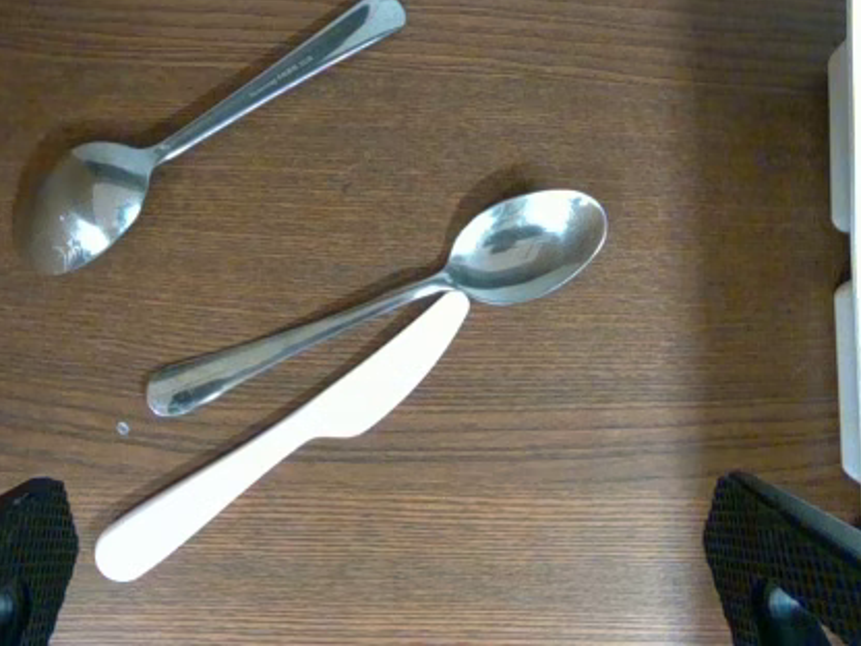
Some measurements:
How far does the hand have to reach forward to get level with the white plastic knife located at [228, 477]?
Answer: ~132 millimetres
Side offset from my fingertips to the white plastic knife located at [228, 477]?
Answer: 66 millimetres to the left
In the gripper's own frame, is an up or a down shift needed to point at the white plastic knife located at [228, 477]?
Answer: down
